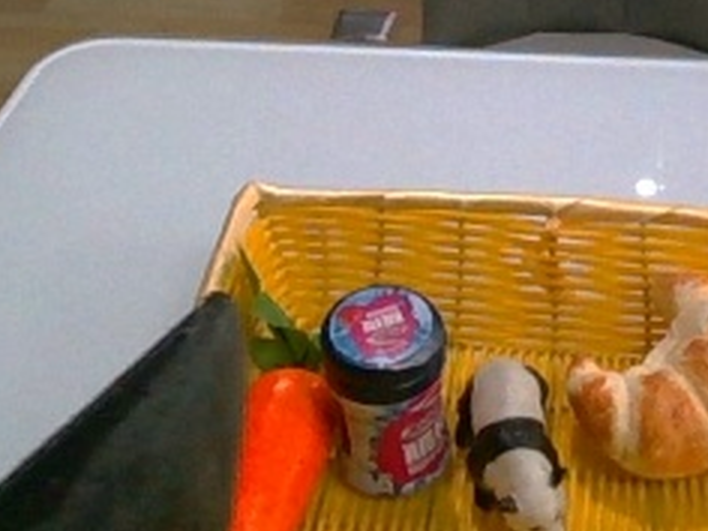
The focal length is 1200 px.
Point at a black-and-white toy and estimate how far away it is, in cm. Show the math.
Position in the image: (514, 466)
Endpoints: (468, 464), (550, 447)
Apparent size = sqrt((550 - 468)**2 + (464 - 447)**2) = 84 px
Physical size ~ 3.3 cm
Depth = focal length * physical size / apparent size = 1200 * 3.3 / 84 = 47.1 cm
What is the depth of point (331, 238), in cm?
55.3
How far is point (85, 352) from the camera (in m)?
0.581
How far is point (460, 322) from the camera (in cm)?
55.8
